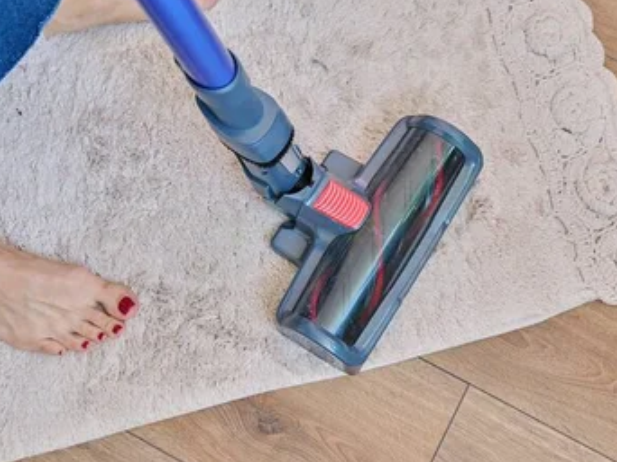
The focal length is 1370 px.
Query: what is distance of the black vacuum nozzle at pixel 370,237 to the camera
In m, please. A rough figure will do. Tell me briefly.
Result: I'd say 1.2 m.
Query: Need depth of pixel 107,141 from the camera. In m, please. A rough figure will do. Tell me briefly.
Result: Depth: 1.4 m.
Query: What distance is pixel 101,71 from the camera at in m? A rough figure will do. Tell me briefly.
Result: 1.4 m, roughly.
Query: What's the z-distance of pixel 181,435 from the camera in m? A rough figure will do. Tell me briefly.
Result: Estimated at 1.3 m.
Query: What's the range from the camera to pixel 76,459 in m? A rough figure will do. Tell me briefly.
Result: About 1.3 m from the camera.
